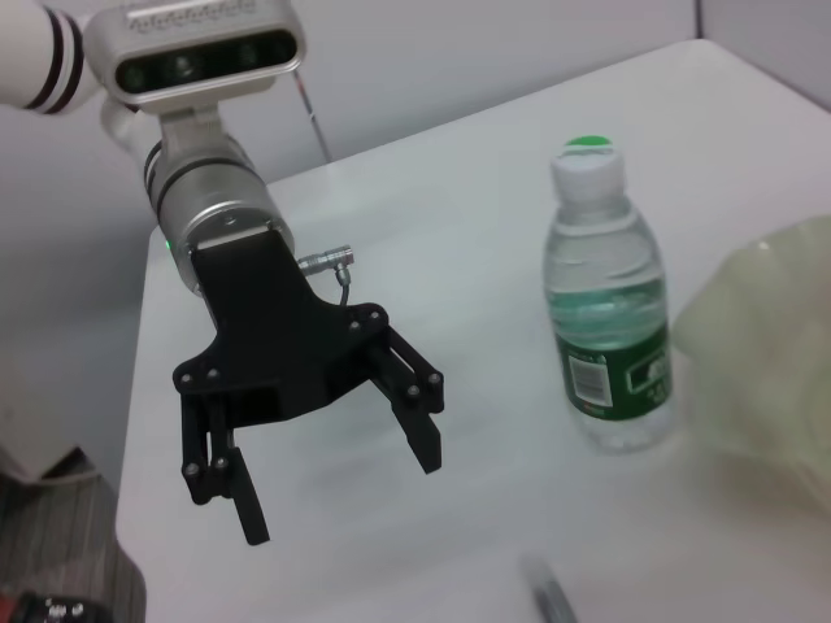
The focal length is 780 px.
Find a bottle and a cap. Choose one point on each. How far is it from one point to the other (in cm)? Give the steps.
Bottle: pixel (601, 266), depth ≈ 36.9 cm
Cap: pixel (590, 174), depth ≈ 34.4 cm
Difference across the image ≈ 4.0 cm
Depth difference = 36.9 - 34.4 = 2.5 cm
Distance = √(difference across the image² + depth difference²) = √(4.0² + 2.5²) = 4.7 cm
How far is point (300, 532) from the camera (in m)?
0.453
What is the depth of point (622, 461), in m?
0.436
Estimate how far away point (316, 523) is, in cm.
45.5
